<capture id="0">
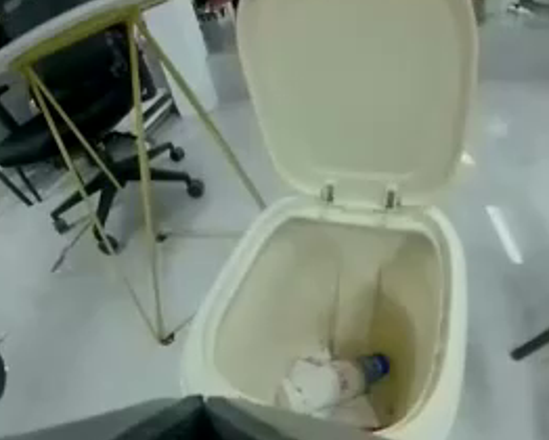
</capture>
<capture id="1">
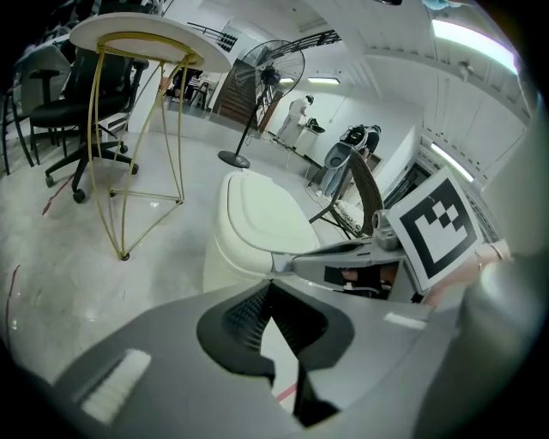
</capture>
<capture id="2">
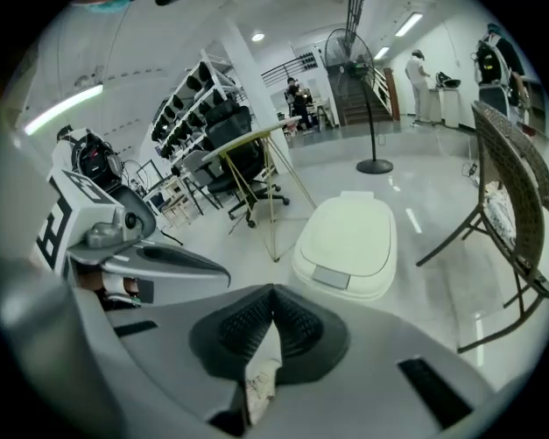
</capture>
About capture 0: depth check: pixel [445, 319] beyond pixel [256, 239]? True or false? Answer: false
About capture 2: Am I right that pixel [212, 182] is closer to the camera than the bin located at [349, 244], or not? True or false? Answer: false
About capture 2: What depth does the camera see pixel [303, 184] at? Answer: 56 inches
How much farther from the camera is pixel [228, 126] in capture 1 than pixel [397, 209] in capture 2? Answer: 34 inches
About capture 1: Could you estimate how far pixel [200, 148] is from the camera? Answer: 50 inches
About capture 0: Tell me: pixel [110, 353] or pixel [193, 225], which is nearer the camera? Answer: pixel [110, 353]
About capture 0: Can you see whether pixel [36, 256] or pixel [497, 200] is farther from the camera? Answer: pixel [36, 256]
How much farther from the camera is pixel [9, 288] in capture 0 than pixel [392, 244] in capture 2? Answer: 28 inches
